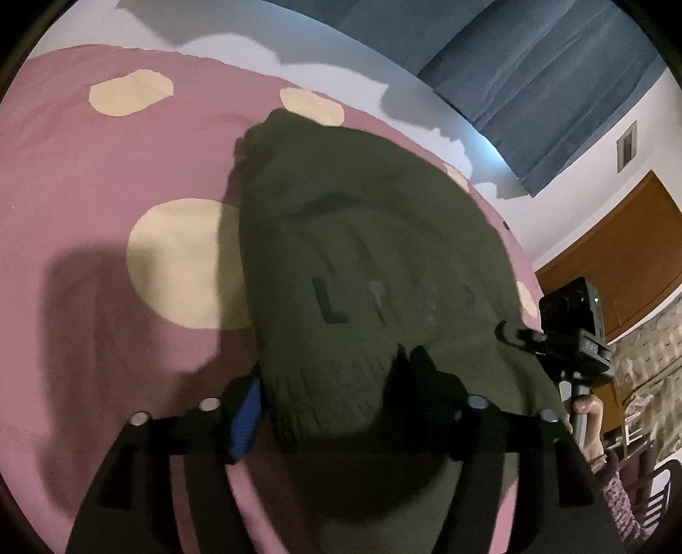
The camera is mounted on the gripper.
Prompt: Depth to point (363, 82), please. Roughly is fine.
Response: approximately 50 cm

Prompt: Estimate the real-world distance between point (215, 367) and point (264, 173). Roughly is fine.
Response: approximately 12 cm

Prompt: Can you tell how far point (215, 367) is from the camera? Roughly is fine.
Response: approximately 11 cm

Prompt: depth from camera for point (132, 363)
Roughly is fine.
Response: approximately 9 cm

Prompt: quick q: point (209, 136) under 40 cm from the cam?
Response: yes

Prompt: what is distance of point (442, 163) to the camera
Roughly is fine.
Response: approximately 52 cm

